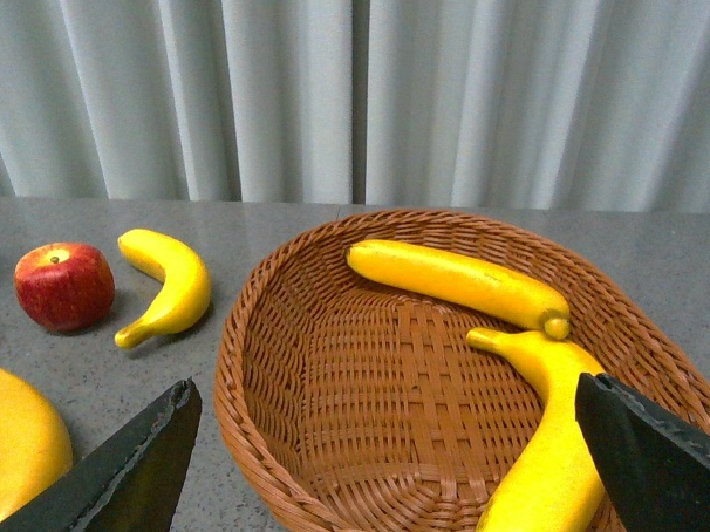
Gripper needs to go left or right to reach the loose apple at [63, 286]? left
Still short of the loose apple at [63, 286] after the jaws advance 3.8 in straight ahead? yes
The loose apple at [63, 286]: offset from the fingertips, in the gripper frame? left: 8.6 in, then down: 4.4 in, then forward: 9.1 in
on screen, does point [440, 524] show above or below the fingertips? below
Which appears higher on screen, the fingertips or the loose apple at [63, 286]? the loose apple at [63, 286]
